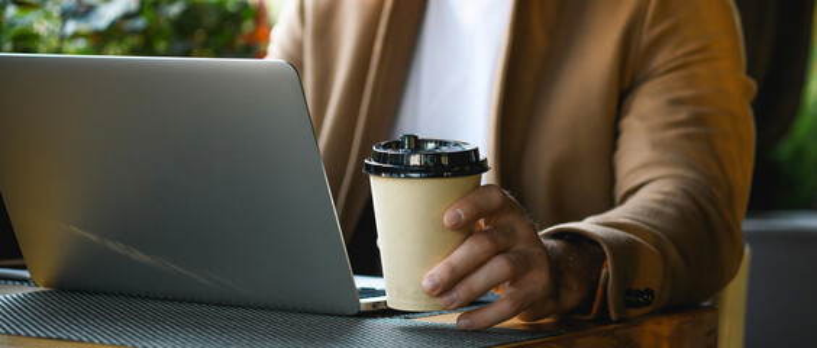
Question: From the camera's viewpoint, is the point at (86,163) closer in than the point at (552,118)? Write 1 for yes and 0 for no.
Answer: 1

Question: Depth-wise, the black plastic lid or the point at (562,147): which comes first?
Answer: Going with the black plastic lid.

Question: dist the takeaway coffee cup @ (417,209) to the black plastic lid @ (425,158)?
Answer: About 0.04 metres apart.

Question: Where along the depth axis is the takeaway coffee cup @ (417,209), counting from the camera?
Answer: It's about 1.14 metres away.

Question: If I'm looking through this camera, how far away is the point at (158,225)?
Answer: The depth is 1.27 metres.

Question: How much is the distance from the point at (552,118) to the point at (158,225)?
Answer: The distance is about 0.56 metres.

